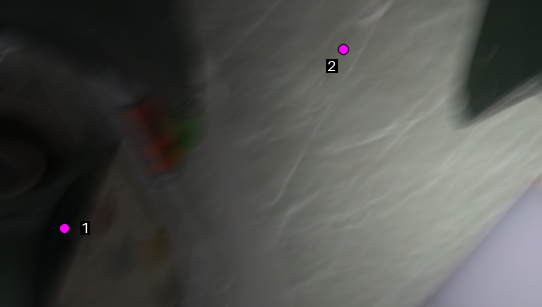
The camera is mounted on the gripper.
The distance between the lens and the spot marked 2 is 532 mm.
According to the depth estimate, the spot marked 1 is 445 mm from the camera.
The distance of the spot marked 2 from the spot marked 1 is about 360 mm.
